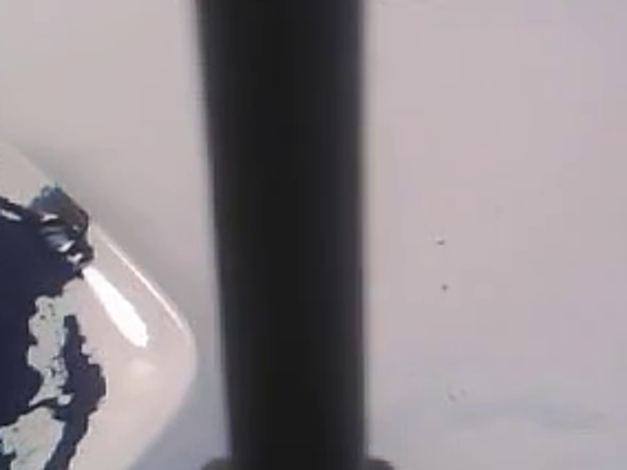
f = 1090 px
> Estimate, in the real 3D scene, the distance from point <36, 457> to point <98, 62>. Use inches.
8.5 inches
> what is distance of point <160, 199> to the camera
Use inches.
17.3 inches
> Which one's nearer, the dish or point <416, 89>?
the dish
